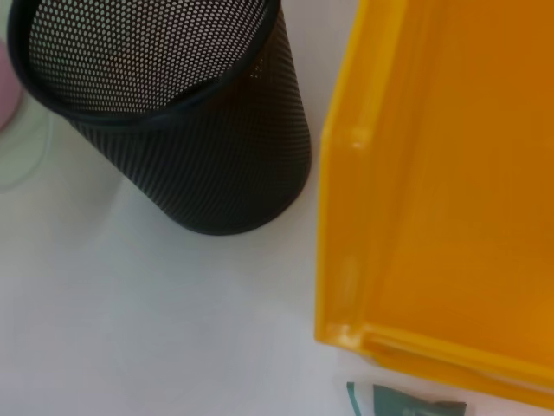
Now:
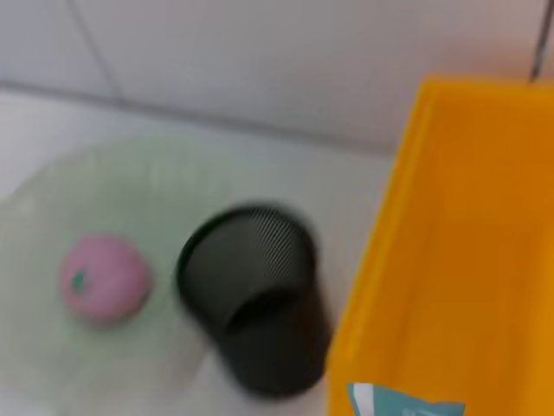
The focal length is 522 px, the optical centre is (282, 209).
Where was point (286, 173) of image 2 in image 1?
out of view
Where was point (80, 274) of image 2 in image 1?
out of view
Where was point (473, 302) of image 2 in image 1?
[508, 90]
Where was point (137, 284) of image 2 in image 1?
out of view
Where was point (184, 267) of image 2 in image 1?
[24, 32]
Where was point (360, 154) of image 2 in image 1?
out of view
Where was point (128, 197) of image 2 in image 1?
out of view
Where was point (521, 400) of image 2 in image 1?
out of view
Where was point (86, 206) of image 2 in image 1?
out of view
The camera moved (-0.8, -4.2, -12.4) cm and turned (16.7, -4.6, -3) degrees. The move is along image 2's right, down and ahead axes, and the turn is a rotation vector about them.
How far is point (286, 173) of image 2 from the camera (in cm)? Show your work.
Match in image 1: out of view, so can't triangulate
Depth by eye ≈ 46.3 cm
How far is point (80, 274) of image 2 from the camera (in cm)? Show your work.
Match in image 1: out of view, so can't triangulate
Depth by eye ≈ 38.9 cm
